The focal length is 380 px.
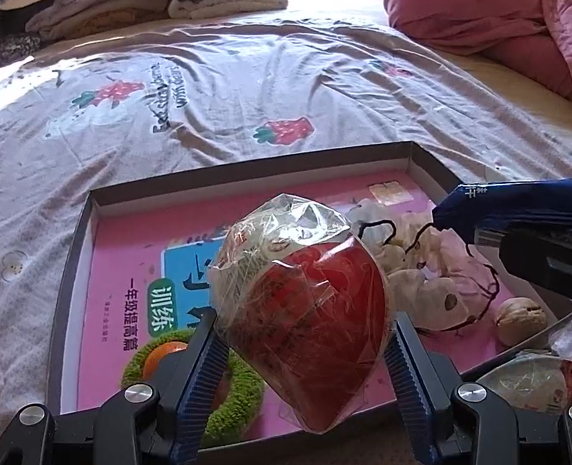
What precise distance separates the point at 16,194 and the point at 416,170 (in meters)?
0.411

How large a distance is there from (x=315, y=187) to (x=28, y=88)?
1.982 ft

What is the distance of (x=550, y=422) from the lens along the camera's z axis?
6.4cm

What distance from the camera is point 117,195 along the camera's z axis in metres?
0.302

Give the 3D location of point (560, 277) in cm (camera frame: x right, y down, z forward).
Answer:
(9.2, 1.6, 10.3)

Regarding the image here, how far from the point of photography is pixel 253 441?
140 mm

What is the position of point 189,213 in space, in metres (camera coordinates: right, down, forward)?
(-0.080, -0.016, 0.309)

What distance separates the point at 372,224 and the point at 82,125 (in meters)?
0.413

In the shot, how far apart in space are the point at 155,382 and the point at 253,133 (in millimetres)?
365

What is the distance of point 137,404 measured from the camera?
74 millimetres

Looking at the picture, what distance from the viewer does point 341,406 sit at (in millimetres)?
98

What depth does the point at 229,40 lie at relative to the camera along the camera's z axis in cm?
68.8

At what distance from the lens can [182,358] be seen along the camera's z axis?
0.094 m

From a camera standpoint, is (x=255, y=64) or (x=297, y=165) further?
(x=255, y=64)

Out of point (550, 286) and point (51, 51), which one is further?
point (51, 51)

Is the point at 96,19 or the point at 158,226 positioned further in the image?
the point at 96,19

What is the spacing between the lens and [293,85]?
1.699ft
